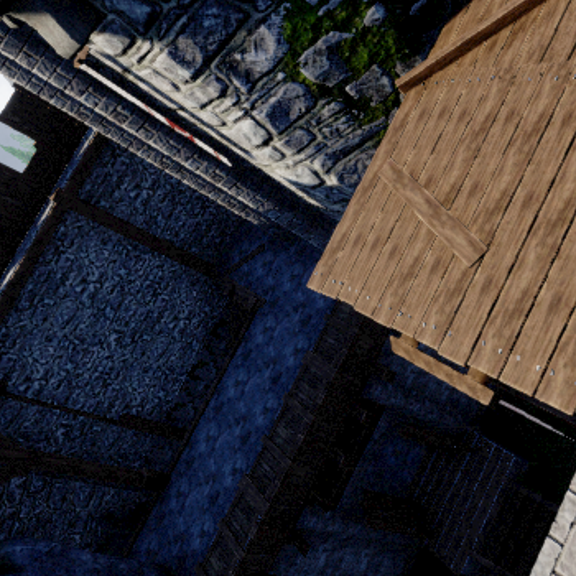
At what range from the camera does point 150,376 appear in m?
16.8

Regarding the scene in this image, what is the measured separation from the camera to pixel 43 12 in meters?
5.79

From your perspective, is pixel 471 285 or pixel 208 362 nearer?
pixel 471 285

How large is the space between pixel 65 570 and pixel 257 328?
21.1 ft

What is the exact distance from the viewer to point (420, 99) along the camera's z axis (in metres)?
6.17

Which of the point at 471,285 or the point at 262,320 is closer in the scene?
the point at 471,285

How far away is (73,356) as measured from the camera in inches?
608

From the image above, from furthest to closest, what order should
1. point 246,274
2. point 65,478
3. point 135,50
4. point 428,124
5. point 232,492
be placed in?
point 65,478, point 246,274, point 232,492, point 135,50, point 428,124

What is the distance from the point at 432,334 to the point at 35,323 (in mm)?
12758

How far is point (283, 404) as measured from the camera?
1201cm

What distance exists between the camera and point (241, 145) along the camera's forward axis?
8.49 m

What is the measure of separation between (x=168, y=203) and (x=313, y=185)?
7.90 meters

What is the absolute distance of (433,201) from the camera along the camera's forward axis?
5335 millimetres

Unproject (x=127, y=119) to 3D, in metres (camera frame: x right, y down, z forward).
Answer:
(-2.59, -2.77, 8.52)

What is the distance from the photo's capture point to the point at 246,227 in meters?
16.4

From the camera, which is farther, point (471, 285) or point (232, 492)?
point (232, 492)

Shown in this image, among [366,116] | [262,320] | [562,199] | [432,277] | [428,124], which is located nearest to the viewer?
[562,199]

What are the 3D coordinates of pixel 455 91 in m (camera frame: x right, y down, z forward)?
(1.92, -2.26, 5.75)

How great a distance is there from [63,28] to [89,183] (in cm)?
886

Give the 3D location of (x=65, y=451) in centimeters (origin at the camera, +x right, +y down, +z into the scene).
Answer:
(-640, 465, 1613)

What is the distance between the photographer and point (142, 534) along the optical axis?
46.3 ft

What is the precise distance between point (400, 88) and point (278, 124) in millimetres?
1937

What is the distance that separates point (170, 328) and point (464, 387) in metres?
13.3
